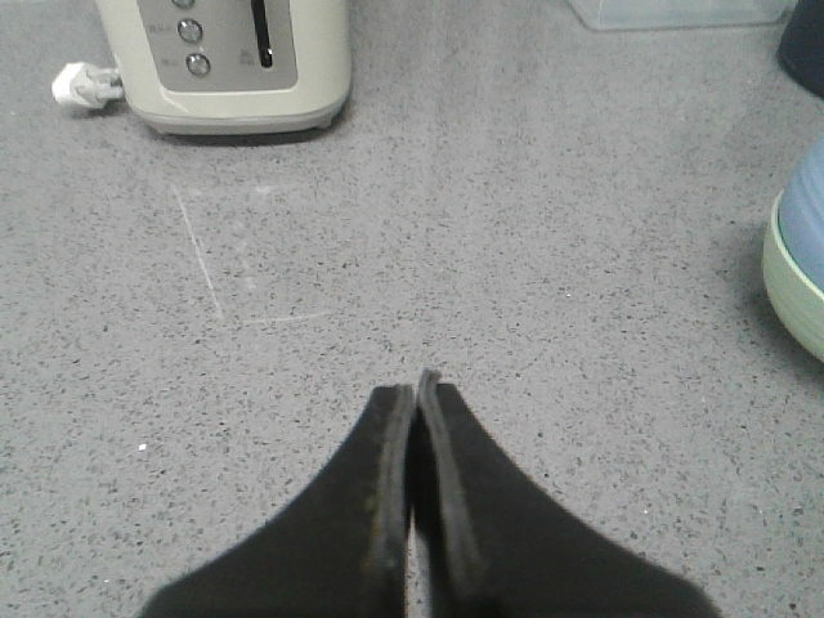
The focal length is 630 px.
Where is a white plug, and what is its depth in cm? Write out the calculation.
Location: (81, 86)
Endpoints: (88, 63), (88, 108)
Size in the image = 108 − 63 = 45 px
Physical size ≈ 3.1 cm
Distance = focal length × physical size ÷ size in the image = 630 × 3.1 ÷ 45 = 43.4 cm
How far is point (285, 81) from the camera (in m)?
0.399
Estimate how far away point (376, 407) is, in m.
0.111
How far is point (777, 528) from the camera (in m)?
0.261
